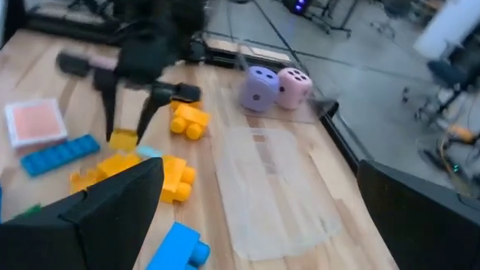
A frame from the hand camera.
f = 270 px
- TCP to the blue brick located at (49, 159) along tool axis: 235 mm
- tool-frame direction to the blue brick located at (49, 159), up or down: down
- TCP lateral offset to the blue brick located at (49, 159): 276 mm left
